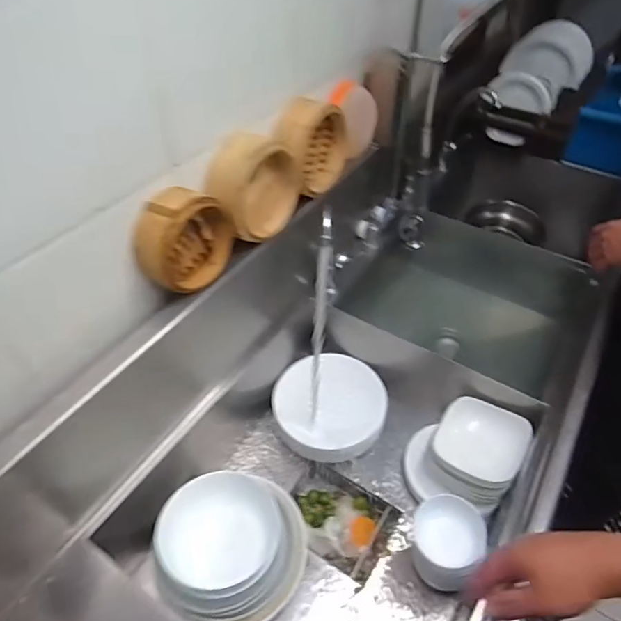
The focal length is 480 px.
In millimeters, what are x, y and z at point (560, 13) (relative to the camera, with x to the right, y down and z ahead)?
(961, -1143, 1850)

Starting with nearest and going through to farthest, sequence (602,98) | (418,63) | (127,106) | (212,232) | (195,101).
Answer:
(127,106), (195,101), (212,232), (418,63), (602,98)

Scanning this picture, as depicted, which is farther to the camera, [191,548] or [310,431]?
[310,431]

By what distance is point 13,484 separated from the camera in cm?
65.5

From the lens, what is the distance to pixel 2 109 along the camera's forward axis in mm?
480

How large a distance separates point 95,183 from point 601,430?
1656 mm

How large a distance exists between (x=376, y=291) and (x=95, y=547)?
2.921 feet

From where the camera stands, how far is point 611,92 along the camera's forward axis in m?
1.435

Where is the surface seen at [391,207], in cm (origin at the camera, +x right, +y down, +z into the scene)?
(20.0, -25.3, 118.7)

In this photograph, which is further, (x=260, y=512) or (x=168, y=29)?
(x=260, y=512)

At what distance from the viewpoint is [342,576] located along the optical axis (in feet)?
2.755

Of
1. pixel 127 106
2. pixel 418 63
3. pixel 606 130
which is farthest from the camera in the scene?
pixel 606 130

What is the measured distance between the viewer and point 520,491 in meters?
0.723

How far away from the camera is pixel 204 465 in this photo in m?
0.960

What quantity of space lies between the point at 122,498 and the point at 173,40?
652 mm

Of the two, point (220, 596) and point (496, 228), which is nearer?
point (220, 596)

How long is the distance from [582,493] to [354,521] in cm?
101.6

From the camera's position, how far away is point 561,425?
29.86 inches

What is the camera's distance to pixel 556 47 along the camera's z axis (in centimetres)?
134.3

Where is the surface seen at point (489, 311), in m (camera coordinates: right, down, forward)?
(0.478, 0.003, 1.289)

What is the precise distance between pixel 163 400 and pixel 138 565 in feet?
0.948

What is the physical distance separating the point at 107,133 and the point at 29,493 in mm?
497

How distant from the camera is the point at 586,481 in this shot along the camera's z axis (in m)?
1.551
